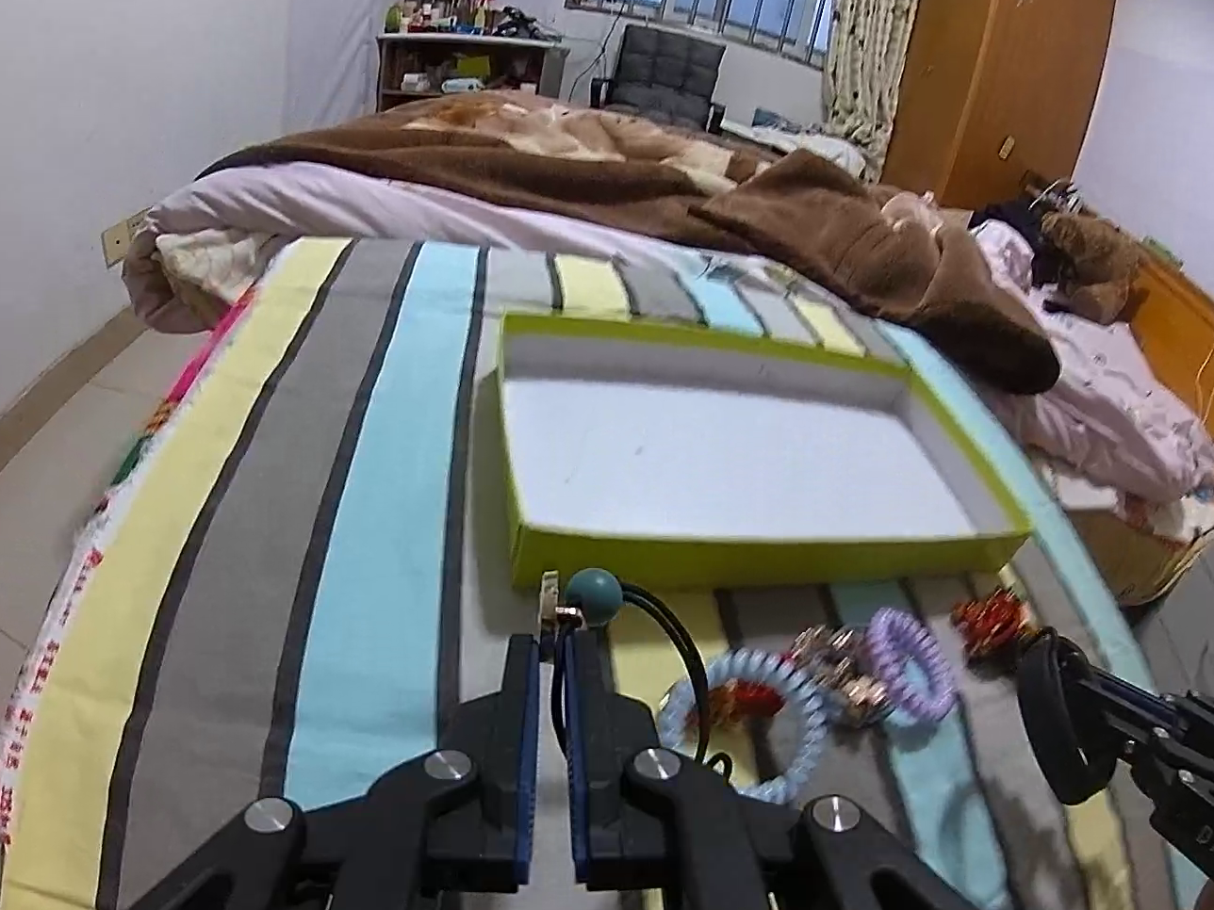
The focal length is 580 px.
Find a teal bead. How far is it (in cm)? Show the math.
Location: (596, 593)
Edges: (575, 573), (615, 615)
Apparent size = sqrt((615 - 575)^2 + (615 - 573)^2) = 58 px
Physical size: about 1.4 cm
Depth = focal length * physical size / apparent size = 580 * 1.4 / 58 = 14.0 cm
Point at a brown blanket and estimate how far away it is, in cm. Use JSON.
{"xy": [522, 152], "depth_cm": 70.0}
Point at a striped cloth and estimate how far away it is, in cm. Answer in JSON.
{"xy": [276, 610], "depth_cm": 18.3}
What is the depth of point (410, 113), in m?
0.862
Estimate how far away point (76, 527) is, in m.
0.763
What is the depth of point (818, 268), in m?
0.608
